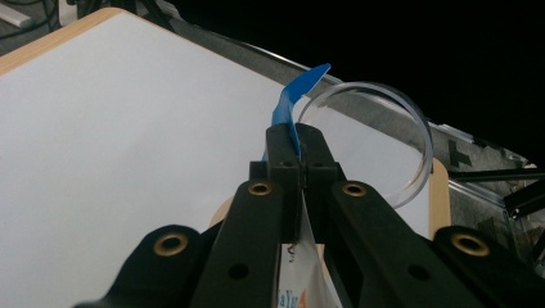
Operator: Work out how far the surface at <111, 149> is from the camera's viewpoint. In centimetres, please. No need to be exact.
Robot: 28
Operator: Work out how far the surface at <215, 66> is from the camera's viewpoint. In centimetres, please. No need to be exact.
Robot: 40
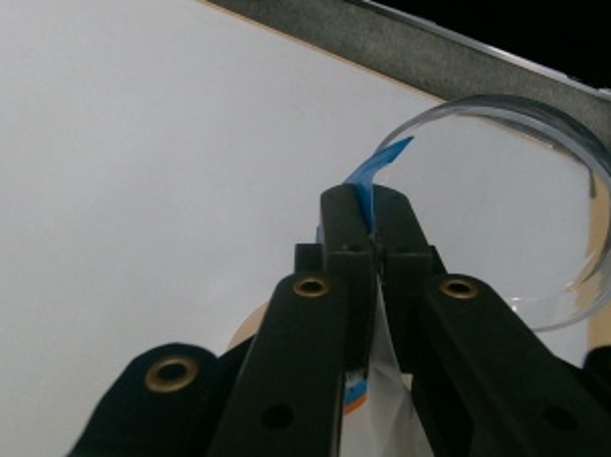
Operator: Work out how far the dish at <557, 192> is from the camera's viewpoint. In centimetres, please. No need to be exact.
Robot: 34
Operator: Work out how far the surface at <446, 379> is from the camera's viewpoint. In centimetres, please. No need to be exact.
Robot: 7
